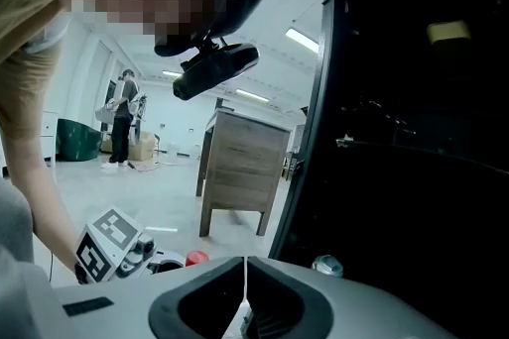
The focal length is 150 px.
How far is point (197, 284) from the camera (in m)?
0.07
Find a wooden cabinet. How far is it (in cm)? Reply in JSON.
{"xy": [243, 165], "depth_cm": 92.3}
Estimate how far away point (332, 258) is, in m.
0.24
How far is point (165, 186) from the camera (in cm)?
188.0
